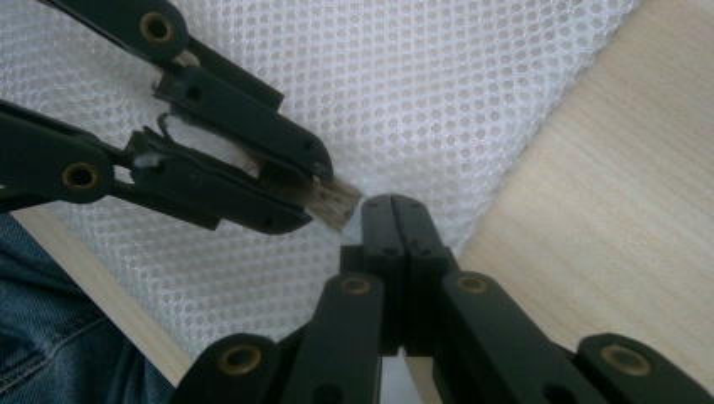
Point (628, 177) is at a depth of 0.10 m.
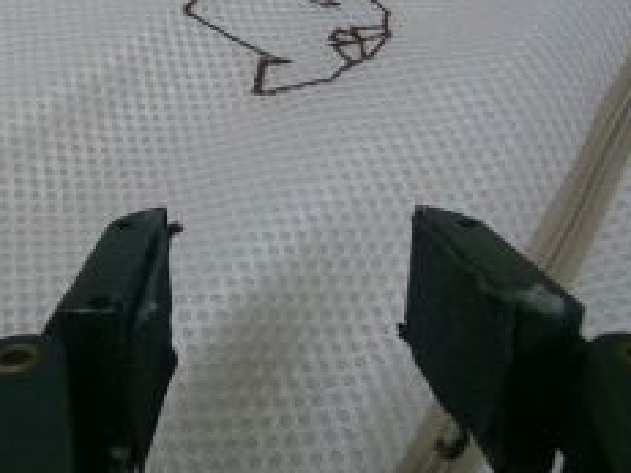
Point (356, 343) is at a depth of 0.16 m.
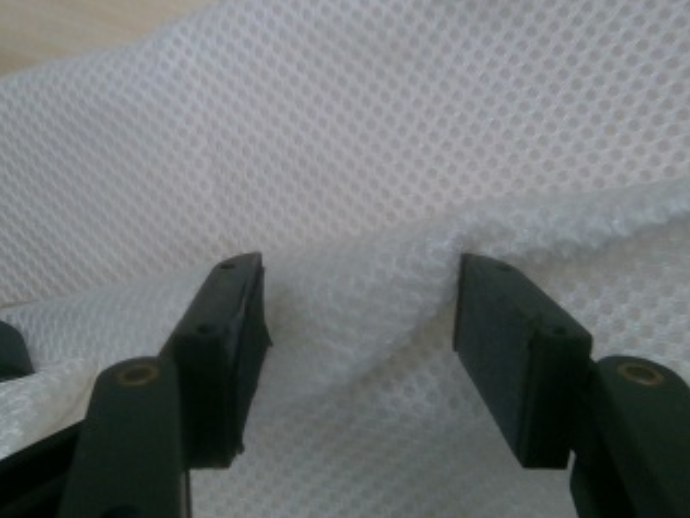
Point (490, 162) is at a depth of 0.13 m.
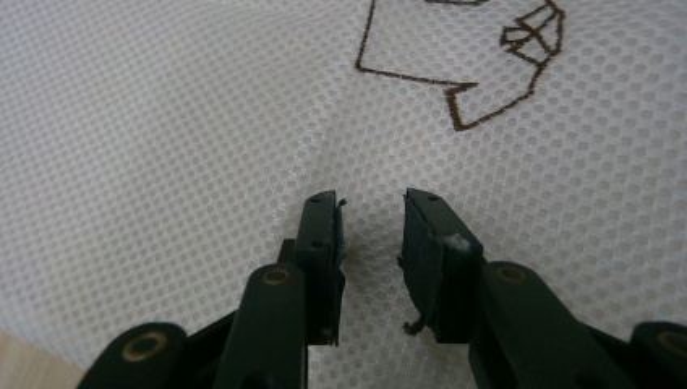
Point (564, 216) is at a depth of 0.12 m.
